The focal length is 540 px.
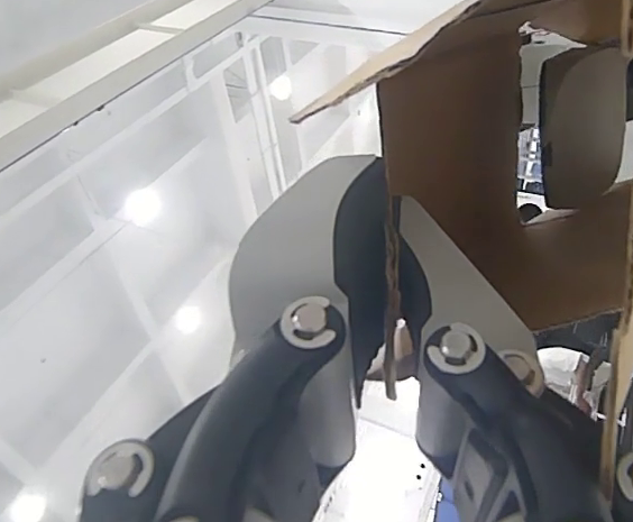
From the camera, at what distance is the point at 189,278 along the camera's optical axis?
8770 mm

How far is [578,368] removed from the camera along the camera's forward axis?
3.248m

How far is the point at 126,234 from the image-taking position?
7551 mm

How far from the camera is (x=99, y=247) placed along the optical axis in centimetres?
720.4

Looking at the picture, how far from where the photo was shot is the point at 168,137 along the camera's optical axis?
7476 millimetres

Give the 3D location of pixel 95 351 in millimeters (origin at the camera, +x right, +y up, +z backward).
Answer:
(-2978, -1220, -7770)

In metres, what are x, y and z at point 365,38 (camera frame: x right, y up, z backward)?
(0.705, 3.275, -7.637)

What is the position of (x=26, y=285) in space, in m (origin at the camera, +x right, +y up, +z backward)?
(-3.337, -0.274, -6.590)

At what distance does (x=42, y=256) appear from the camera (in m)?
6.598

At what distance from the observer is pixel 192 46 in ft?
20.990

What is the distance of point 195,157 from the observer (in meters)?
7.999

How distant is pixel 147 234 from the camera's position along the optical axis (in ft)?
25.731
